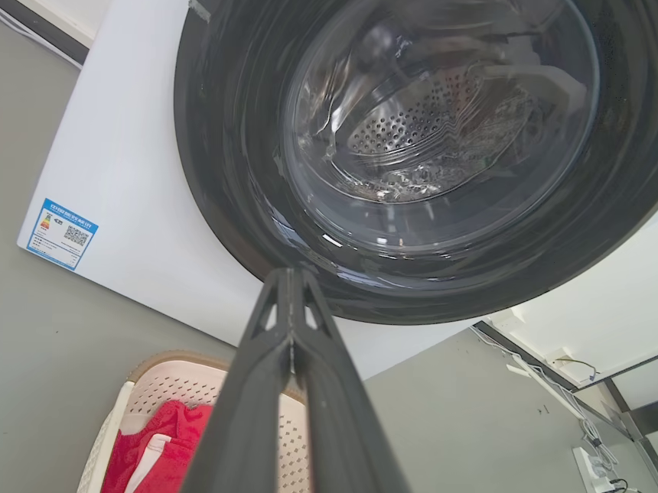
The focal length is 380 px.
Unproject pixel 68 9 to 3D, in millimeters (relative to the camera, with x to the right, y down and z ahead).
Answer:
(-514, -469, 640)

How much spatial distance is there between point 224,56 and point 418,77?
18.4 centimetres

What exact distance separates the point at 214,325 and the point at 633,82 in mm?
559

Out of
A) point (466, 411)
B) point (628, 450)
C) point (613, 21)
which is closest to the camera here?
point (613, 21)

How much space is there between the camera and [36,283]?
1.488 ft

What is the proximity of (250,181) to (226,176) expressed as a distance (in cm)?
2.5

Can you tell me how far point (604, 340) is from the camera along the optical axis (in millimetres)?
1260

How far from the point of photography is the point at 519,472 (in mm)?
977

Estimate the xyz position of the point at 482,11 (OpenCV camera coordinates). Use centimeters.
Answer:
(12.8, -19.7, 30.6)

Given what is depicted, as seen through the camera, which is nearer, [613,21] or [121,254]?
[613,21]

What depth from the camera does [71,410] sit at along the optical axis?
40.7cm

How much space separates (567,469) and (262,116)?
53.89 inches

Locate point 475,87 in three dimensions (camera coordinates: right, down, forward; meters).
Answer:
(0.141, -0.155, 0.361)

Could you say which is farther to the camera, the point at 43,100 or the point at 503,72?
the point at 43,100

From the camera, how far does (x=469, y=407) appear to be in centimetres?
99.0

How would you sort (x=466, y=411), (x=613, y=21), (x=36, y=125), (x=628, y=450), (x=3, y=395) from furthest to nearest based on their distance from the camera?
(x=628, y=450)
(x=466, y=411)
(x=36, y=125)
(x=3, y=395)
(x=613, y=21)

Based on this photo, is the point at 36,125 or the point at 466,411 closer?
the point at 36,125

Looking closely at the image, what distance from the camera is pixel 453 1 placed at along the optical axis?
29.8cm

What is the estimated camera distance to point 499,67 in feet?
1.131

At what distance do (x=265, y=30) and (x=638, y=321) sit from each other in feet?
4.675

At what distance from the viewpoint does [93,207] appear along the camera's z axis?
40.0 centimetres

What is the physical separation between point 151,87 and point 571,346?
1433 mm

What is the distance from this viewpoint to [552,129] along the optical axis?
378 mm
